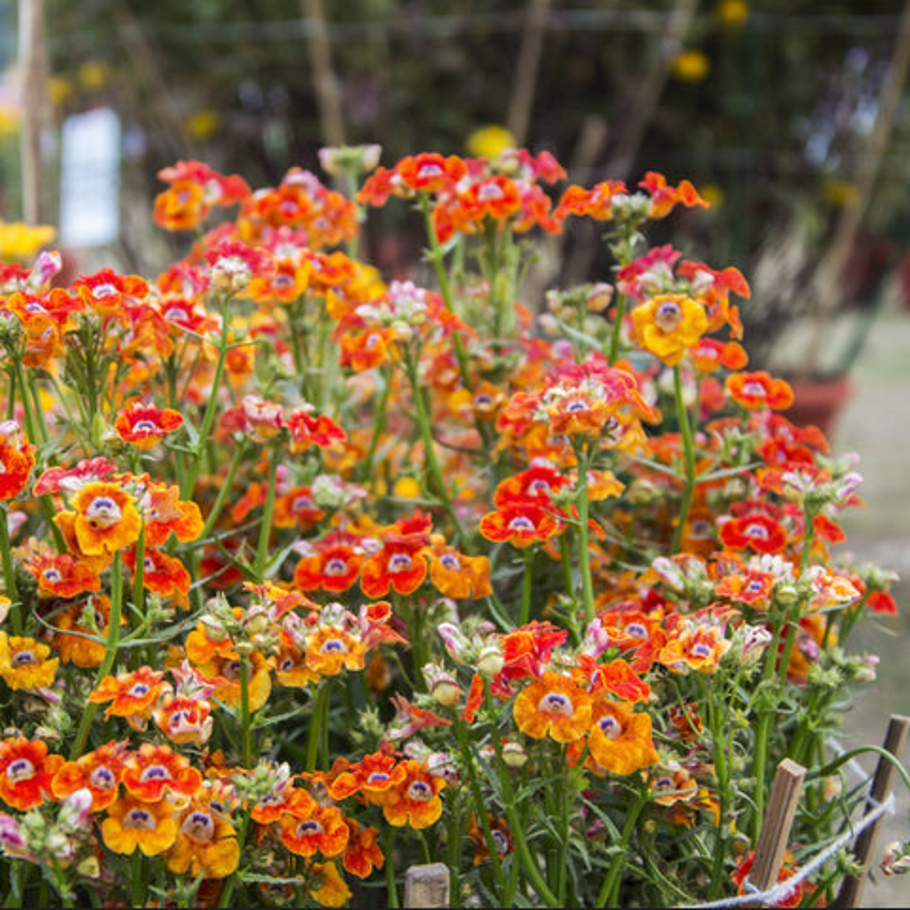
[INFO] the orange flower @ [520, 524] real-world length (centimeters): 2.5
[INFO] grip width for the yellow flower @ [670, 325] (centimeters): 2.4
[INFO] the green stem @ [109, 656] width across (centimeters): 0.3
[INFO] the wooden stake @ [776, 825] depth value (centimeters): 51.9
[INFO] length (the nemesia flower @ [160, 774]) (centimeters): 2.2
